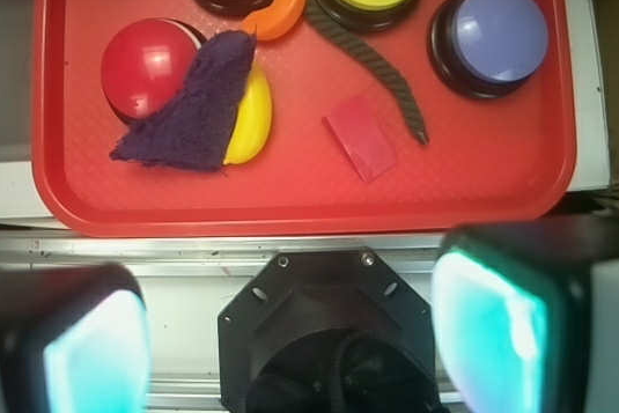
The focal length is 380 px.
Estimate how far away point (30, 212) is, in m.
0.29
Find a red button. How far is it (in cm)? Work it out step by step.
Location: (148, 67)
Edges: (120, 115), (166, 18)
Apparent size = √((166 - 120)² + (115 - 18)²) = 107 px
True size ≈ 7.5 cm
Distance from the camera = focal length · true size / apparent size = 380 · 7.5 / 107 = 26.6 cm
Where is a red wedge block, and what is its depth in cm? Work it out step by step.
Location: (361, 134)
Edges: (341, 104), (386, 171)
Apparent size = √((386 - 341)² + (171 - 104)²) = 81 px
True size ≈ 6.1 cm
Distance from the camera = focal length · true size / apparent size = 380 · 6.1 / 81 = 28.6 cm
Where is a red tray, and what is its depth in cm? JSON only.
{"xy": [289, 208], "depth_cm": 28.9}
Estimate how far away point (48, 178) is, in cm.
27.9
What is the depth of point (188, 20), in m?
0.29
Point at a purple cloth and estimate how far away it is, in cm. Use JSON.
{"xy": [190, 113], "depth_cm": 24.9}
